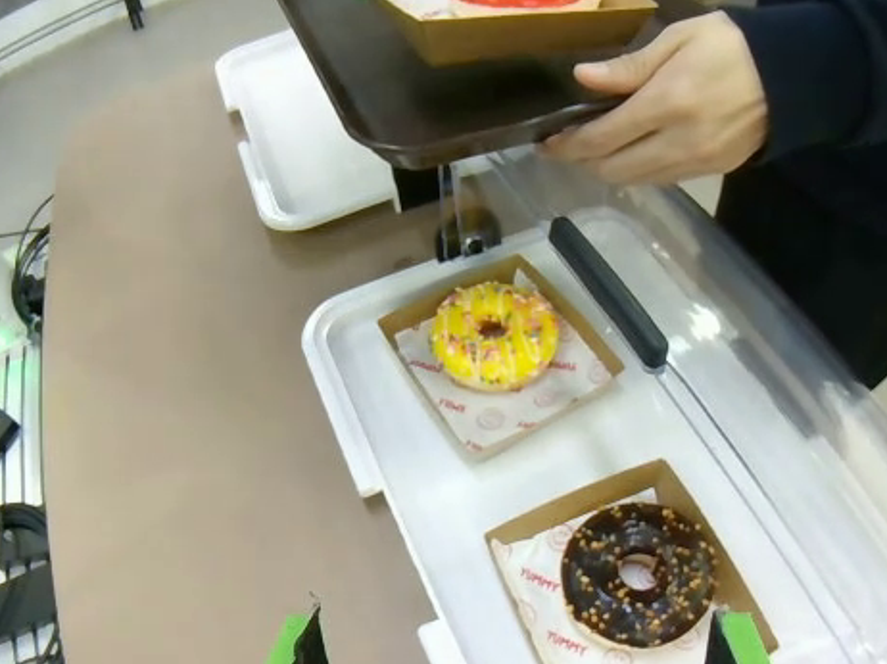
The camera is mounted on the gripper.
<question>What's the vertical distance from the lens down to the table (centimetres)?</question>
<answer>About 42.1 cm.</answer>
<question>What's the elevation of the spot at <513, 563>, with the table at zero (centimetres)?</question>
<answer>About 1.6 cm.</answer>
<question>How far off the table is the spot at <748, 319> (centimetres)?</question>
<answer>About 17.5 cm.</answer>
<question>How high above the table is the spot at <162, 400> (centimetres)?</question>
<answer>About 0.0 cm.</answer>
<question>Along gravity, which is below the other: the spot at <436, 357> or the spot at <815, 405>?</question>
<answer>The spot at <436, 357>.</answer>
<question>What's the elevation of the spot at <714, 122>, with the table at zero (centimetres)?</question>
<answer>About 23.8 cm.</answer>
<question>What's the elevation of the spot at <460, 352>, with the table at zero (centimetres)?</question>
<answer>About 2.9 cm.</answer>
